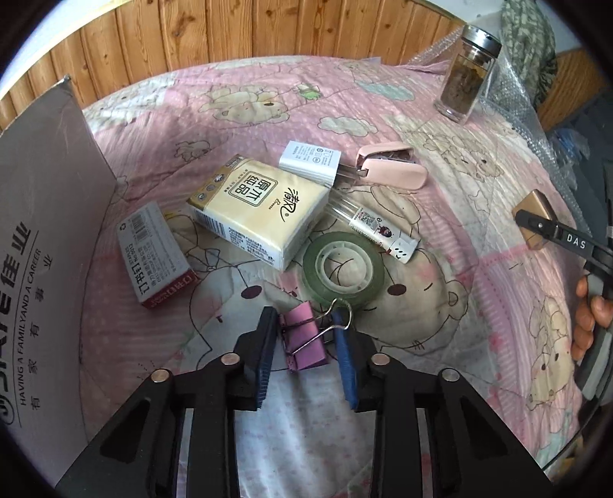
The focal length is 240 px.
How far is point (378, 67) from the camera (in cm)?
37.6
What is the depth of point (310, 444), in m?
0.089
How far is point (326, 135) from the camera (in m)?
0.207
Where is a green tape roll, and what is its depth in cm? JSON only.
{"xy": [344, 268], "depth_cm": 13.8}
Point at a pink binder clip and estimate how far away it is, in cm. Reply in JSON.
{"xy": [305, 339], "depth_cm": 11.0}
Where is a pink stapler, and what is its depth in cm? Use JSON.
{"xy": [393, 167], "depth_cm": 16.7}
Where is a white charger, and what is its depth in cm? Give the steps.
Position in the image: (310, 158)
Edge pixels: (280, 156), (337, 170)
Size in the image = √((337 - 280)² + (170 - 156)²) = 59 px
Real size ≈ 4.1 cm
Distance = focal length · real size / size in the image = 240 · 4.1 / 59 = 16.7 cm
